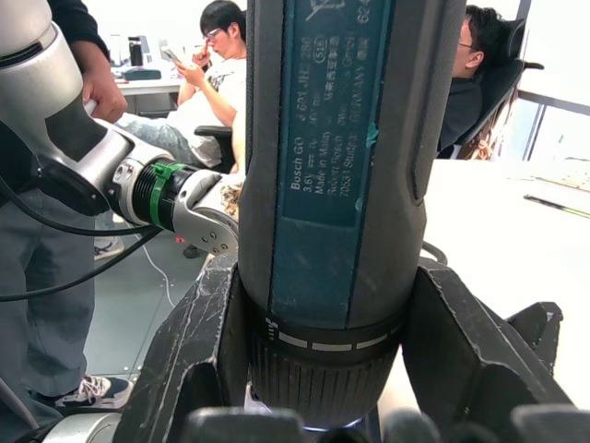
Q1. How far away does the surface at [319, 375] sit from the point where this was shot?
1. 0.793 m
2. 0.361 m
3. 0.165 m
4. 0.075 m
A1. 4

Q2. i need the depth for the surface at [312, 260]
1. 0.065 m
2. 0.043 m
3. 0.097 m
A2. 1

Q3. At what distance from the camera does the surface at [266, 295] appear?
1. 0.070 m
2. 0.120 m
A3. 1

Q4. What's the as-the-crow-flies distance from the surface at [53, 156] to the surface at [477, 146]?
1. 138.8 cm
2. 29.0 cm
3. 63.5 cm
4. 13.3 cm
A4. 1

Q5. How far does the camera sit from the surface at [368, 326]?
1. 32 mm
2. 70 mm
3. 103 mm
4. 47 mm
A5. 2

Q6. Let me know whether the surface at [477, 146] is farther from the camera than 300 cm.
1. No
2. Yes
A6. 1

